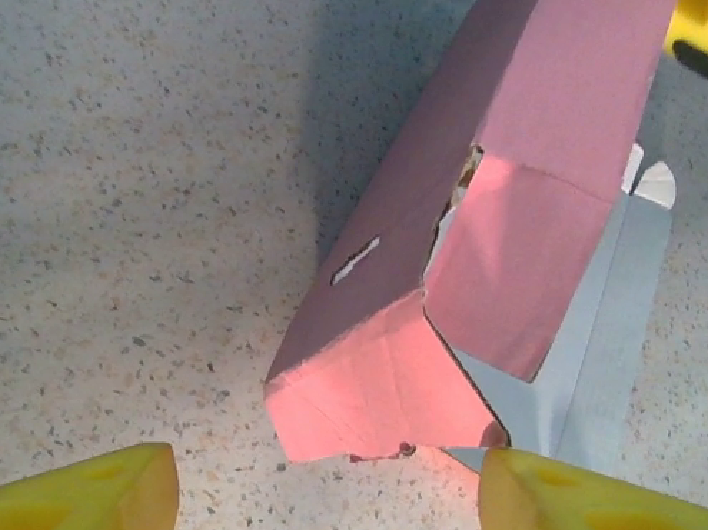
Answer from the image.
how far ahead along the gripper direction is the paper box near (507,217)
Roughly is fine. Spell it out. Three centimetres
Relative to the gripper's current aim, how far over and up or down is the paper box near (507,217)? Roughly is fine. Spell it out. Right three centimetres, up four centimetres
